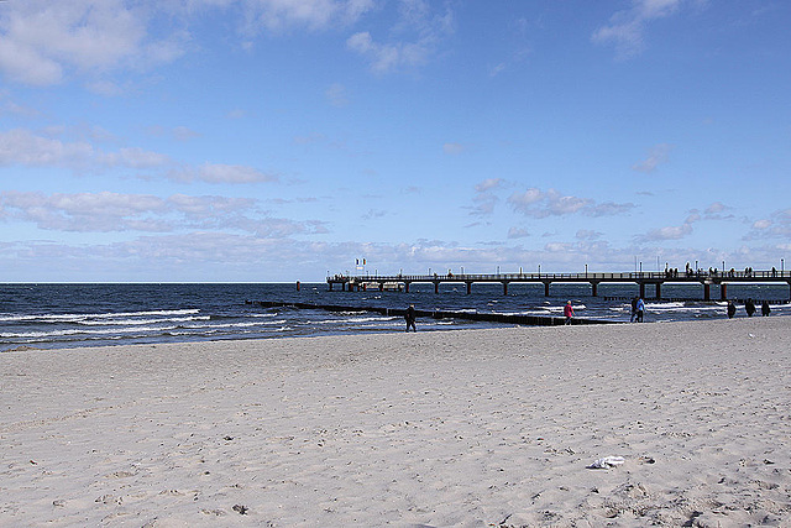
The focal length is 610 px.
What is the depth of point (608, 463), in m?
5.434
